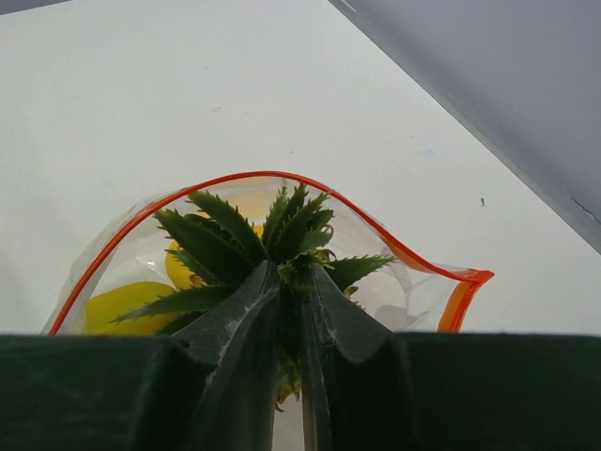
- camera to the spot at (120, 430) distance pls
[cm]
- 2.9 centimetres
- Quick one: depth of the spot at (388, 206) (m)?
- 0.444 metres
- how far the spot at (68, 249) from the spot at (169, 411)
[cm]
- 38.4 centimetres
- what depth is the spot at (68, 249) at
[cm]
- 36.4 centimetres
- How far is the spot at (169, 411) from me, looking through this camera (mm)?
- 36 millimetres
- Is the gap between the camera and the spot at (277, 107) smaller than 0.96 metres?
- Yes
